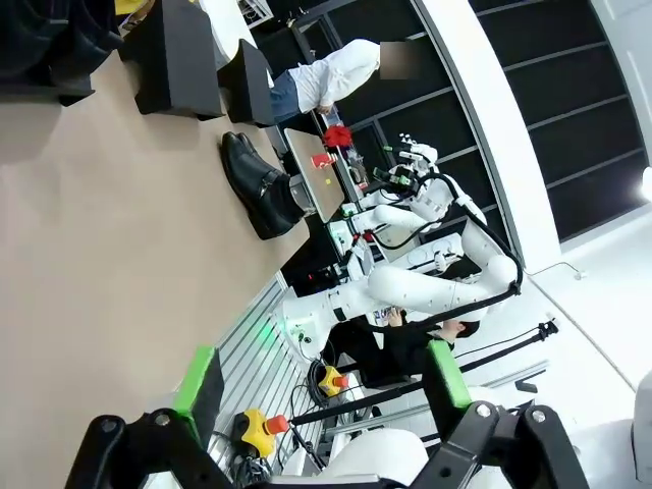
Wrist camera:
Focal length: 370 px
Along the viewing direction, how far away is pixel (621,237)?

3474mm

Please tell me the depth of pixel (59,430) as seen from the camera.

238mm

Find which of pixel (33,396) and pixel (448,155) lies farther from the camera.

pixel (448,155)

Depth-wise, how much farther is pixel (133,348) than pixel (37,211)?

75mm

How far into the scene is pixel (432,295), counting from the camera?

999mm

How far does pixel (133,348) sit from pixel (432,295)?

812mm

